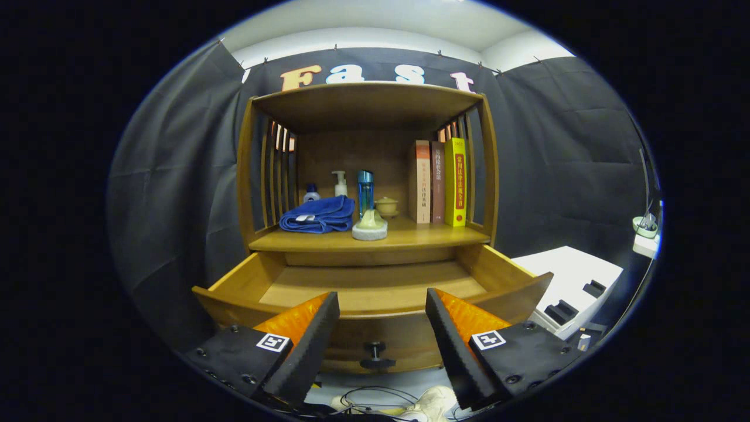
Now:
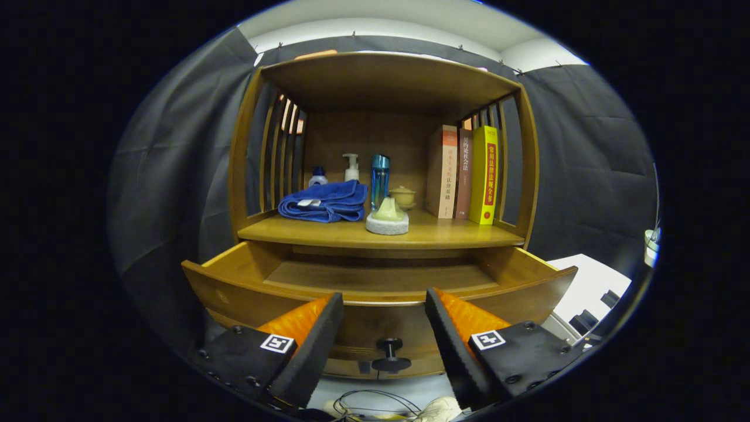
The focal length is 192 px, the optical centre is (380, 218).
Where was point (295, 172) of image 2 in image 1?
[291, 188]
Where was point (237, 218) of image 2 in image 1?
[246, 234]
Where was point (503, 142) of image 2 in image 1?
[469, 151]
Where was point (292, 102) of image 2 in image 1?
[282, 126]
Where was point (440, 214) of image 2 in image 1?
[419, 219]
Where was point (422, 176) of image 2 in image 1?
[404, 186]
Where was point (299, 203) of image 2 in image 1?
[296, 218]
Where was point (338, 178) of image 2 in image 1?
[329, 193]
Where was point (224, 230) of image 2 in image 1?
[231, 244]
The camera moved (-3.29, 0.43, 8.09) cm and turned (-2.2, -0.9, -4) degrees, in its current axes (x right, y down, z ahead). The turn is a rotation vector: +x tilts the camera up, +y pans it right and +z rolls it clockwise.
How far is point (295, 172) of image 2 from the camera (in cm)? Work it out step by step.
Match in image 1: (291, 188)
Lens distortion: too large to triangulate
Estimated depth ≈ 55.0 cm
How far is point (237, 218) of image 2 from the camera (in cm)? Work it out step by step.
Match in image 1: (246, 234)
Lens distortion: too large to triangulate
Estimated depth ≈ 27.4 cm
